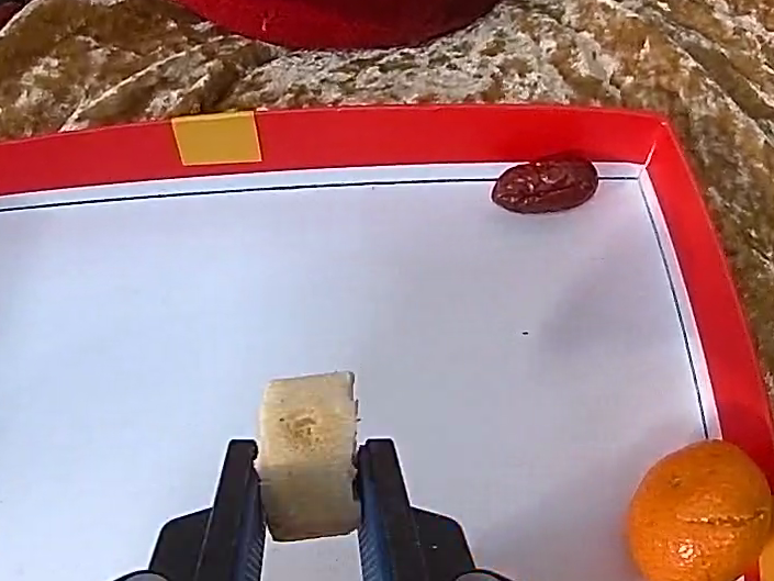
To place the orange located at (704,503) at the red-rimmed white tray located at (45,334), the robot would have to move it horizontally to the left in the image.
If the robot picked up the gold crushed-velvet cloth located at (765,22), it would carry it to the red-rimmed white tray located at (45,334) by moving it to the left in the frame.
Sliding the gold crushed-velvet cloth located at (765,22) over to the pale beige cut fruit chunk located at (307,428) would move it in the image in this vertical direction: down.
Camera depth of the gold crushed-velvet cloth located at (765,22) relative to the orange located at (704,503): farther.
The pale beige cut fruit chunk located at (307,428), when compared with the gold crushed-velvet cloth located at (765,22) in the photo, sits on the left.
